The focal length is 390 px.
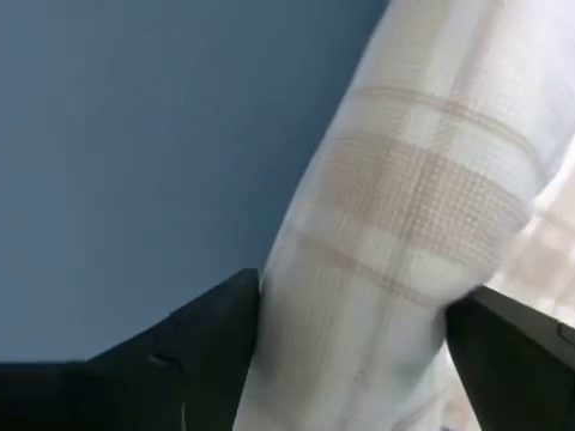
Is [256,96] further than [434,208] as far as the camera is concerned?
Yes

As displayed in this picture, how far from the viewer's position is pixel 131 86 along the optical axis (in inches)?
5.97

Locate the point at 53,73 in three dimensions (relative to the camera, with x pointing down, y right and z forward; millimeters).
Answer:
(-53, -87, 151)

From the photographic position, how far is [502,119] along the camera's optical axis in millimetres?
81

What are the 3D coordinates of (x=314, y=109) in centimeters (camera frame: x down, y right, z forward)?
(-4.1, 1.1, 15.1)

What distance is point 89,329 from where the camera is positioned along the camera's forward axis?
17.3 cm

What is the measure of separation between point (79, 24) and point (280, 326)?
133 mm

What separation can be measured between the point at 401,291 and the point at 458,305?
1.6 cm

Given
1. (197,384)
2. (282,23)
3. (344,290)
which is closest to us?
(197,384)

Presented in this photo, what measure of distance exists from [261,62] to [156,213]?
0.07 m

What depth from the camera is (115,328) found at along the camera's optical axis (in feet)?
0.57

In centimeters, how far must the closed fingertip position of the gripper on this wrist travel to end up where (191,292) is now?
8.6

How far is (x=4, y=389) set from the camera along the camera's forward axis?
0.04 metres

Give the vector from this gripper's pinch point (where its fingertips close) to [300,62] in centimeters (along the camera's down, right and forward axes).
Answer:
(-7.7, -1.4, 4.0)

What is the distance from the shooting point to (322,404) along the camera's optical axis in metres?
0.09

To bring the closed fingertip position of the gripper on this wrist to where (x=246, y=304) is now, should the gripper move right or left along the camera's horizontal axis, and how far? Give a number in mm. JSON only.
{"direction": "left", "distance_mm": 28}

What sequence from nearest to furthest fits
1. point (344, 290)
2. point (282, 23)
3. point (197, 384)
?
point (197, 384)
point (344, 290)
point (282, 23)

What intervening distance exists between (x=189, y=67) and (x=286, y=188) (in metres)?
0.06

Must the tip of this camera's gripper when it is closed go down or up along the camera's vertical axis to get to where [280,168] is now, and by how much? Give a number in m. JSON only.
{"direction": "up", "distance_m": 0.038}

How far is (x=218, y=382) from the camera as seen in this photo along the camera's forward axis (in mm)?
73

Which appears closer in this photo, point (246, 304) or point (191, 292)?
point (246, 304)

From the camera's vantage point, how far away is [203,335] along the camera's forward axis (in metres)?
0.07

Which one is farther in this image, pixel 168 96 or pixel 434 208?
pixel 168 96

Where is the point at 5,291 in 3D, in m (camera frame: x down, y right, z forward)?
(0.032, -0.118, 0.171)

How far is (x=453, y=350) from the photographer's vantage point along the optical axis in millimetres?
93

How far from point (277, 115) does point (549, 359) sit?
12.1cm
